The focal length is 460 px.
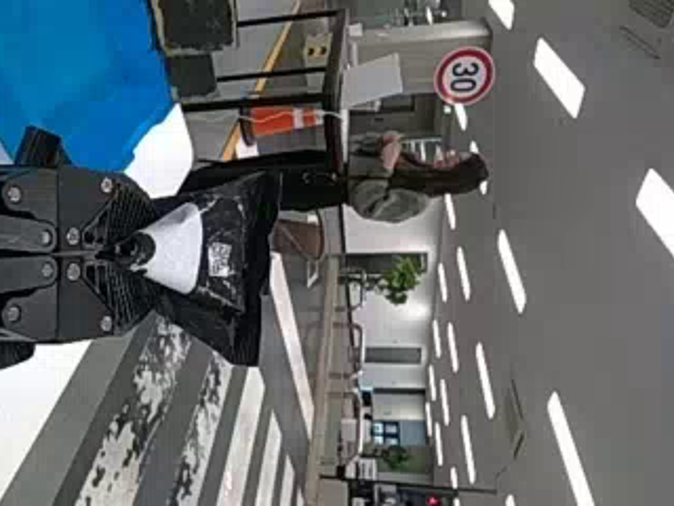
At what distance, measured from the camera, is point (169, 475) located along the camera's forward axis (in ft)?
7.377

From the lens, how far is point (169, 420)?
2.272 m

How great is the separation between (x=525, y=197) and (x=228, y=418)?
3.584m

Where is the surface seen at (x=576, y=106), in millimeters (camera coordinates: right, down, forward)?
(1843, -1135, 3647)

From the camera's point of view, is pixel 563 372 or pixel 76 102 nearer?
pixel 76 102

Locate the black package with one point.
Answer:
(236, 262)

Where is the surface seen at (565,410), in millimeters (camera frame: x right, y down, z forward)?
(1946, 1345, 4034)

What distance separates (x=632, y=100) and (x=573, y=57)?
92.1 cm

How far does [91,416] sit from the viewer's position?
1694mm

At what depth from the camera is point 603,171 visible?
334.6 cm

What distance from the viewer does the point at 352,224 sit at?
8698 mm

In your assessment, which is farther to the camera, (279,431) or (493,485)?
(493,485)

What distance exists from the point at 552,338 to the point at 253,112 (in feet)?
10.754

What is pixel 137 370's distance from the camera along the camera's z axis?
6.554 ft

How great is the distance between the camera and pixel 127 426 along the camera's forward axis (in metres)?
1.890

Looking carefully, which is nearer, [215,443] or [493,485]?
[215,443]

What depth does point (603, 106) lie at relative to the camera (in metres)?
3.286

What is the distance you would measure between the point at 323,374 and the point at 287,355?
1989 millimetres
